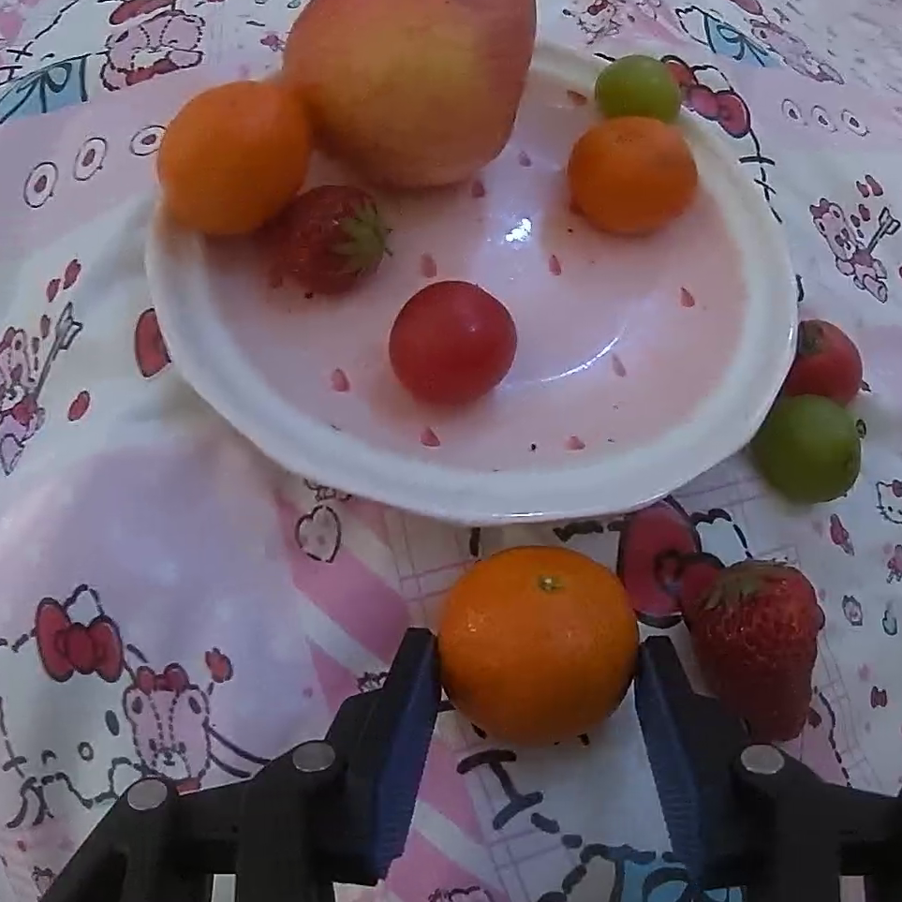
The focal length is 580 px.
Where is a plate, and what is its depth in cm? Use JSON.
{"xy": [654, 347], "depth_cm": 17.4}
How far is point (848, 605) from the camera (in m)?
0.164
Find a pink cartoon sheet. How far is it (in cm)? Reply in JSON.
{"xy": [51, 588], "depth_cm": 10.1}
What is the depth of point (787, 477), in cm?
16.0
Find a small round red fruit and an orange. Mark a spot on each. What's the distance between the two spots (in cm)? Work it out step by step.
Small round red fruit: at (451, 347), depth ~ 13.5 cm
Orange: at (539, 627), depth ~ 10.5 cm
Gap in the image plane ~ 6.4 cm
Depth gap = 13.5 - 10.5 = 3.0 cm
Total distance = sqrt(gap in the image plane**2 + depth gap**2) = sqrt(6.4**2 + 3.0**2) = 7.1 cm
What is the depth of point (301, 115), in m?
0.115
